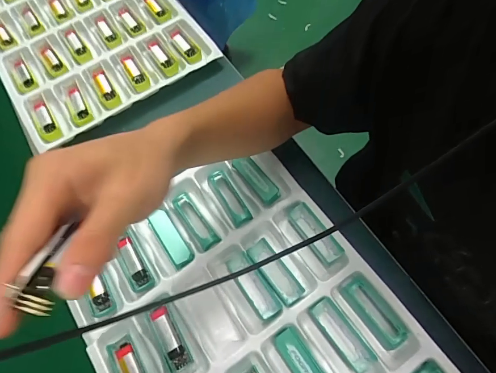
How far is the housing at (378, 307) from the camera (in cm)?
38.2
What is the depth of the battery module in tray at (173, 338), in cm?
38.8
